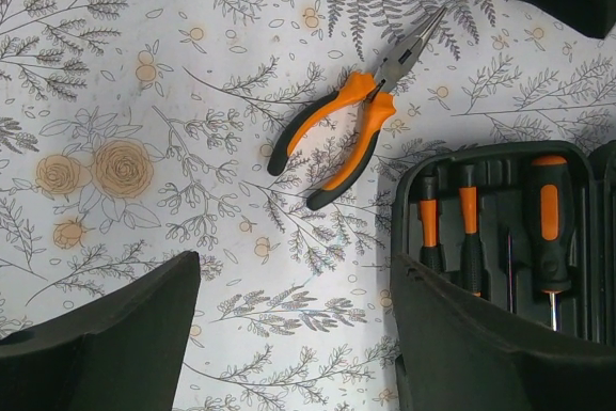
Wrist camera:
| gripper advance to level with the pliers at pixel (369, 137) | 133 mm |
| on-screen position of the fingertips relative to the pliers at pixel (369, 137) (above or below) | below |
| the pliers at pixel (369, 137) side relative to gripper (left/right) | right |
